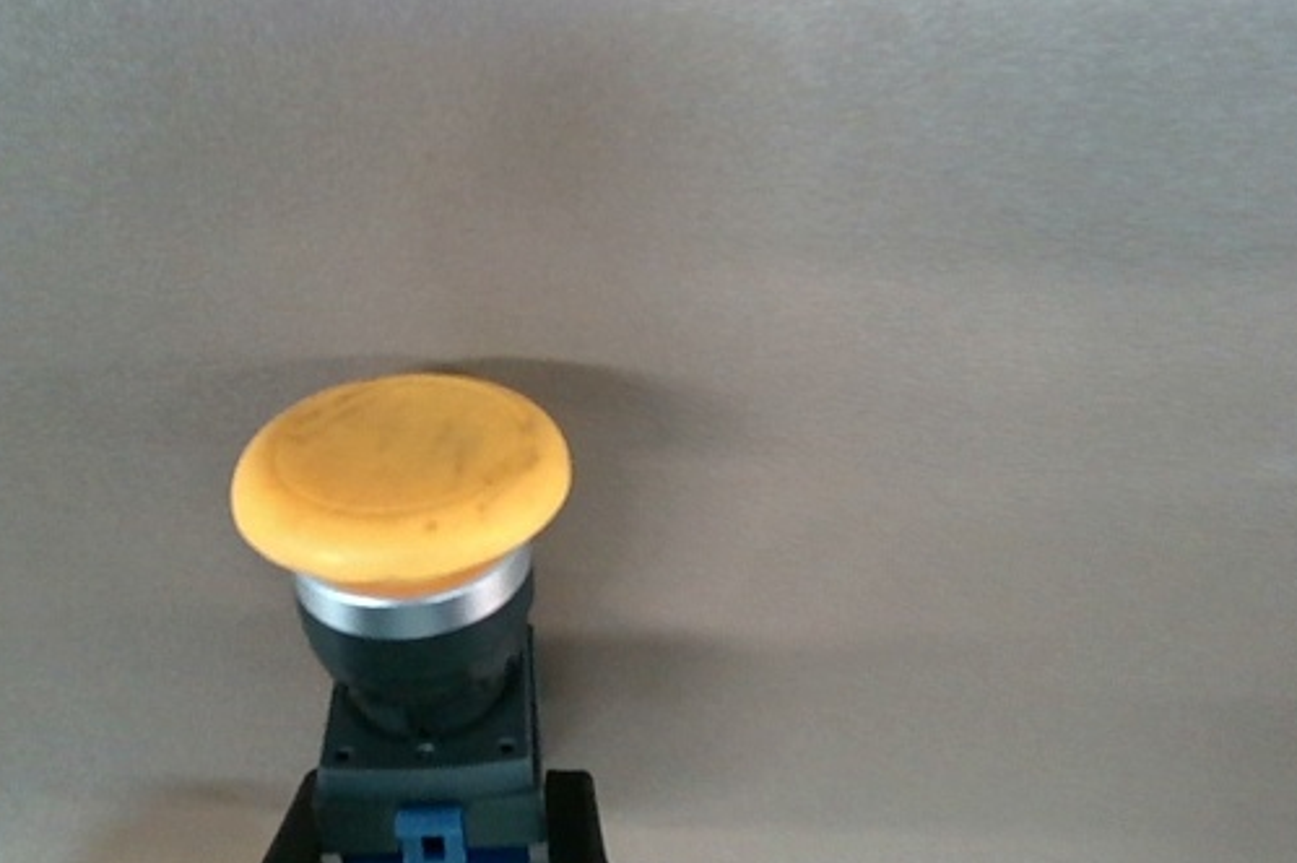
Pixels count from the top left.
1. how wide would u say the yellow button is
around 39 mm
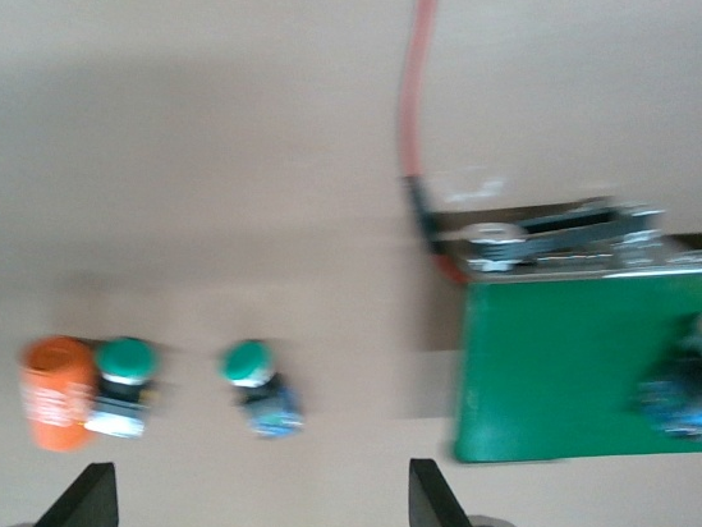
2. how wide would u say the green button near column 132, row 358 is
around 45 mm
